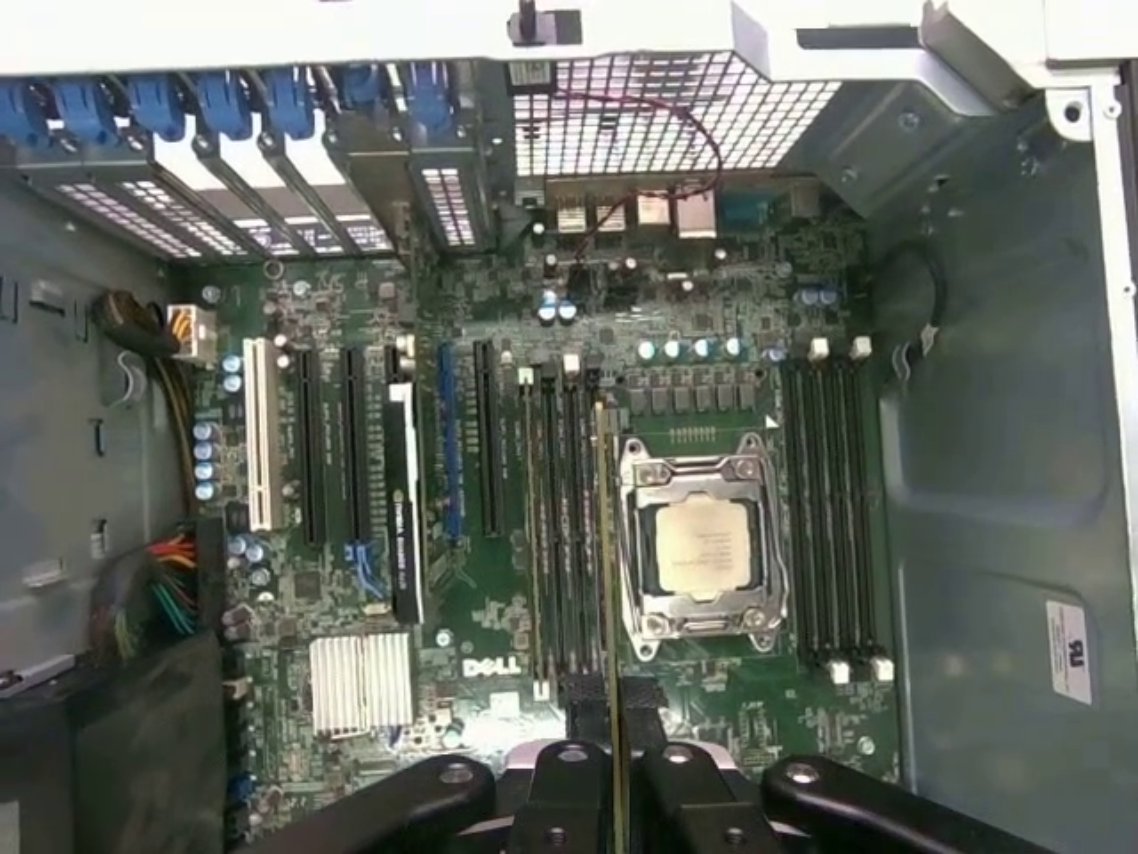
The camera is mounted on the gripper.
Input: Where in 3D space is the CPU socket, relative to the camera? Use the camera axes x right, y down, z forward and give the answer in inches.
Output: (2.5, 2.2, 12.8)
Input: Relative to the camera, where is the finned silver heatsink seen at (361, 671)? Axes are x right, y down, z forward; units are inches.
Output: (-3.6, 4.1, 12.4)
